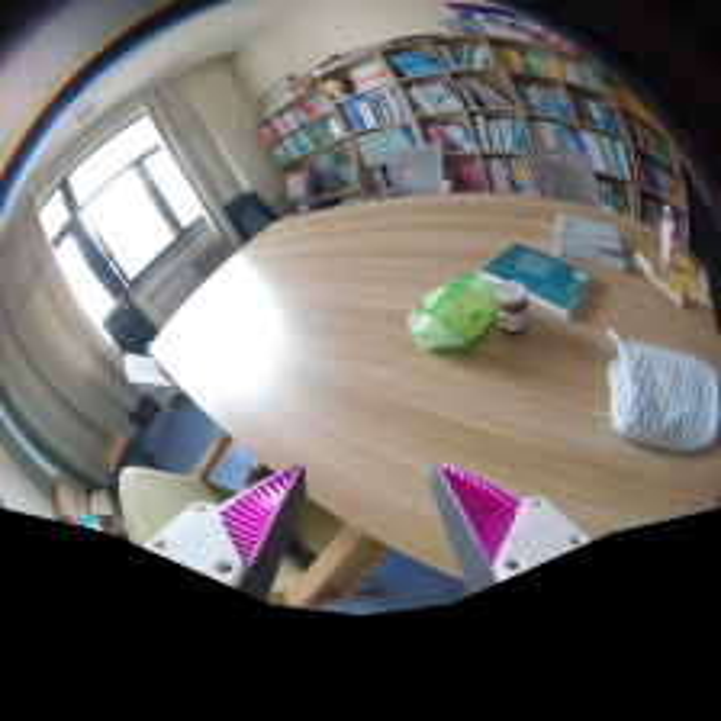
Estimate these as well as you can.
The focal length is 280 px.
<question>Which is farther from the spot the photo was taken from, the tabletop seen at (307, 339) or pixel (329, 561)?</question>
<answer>The tabletop seen at (307, 339)</answer>
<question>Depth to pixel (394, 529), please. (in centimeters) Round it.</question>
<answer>Approximately 34cm</answer>
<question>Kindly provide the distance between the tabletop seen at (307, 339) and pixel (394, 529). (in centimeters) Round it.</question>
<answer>Approximately 49cm</answer>
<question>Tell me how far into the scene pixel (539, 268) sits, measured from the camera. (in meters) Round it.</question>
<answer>Approximately 0.53m</answer>
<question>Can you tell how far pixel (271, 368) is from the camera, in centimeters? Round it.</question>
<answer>Approximately 67cm</answer>
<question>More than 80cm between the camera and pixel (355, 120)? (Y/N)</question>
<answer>Y</answer>
